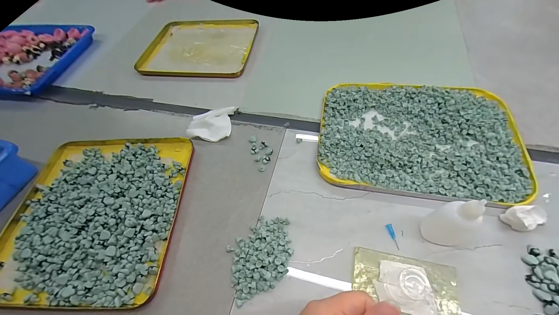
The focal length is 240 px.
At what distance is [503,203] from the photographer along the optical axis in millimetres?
290

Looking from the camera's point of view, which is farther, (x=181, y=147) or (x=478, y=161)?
(x=181, y=147)

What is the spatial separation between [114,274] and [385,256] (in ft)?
1.055

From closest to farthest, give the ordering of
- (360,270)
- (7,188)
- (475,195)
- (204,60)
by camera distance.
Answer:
(360,270), (475,195), (7,188), (204,60)

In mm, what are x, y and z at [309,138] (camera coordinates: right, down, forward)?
(49, -30, 385)

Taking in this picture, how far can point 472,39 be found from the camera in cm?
48.4

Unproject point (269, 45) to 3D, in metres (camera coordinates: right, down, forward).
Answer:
(-0.022, -0.255, 0.546)

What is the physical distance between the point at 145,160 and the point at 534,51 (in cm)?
73.8

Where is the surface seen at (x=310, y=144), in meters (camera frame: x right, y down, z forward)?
(0.049, -0.021, 0.378)

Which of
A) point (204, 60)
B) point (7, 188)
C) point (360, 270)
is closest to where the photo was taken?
point (360, 270)

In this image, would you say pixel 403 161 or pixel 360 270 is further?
pixel 403 161

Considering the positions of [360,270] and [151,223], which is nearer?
[360,270]

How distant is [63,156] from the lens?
15.97 inches

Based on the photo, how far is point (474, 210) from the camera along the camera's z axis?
0.731ft

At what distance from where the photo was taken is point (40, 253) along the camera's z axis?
12.04 inches

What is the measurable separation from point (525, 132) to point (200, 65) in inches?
23.20

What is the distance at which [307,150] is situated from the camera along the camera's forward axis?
0.372m

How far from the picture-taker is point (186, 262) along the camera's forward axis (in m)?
0.300

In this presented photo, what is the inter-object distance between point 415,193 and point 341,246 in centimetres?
11.7

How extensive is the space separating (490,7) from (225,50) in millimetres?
616

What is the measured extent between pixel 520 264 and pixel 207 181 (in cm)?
39.5

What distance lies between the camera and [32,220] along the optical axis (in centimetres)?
34.0

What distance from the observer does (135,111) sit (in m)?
0.464
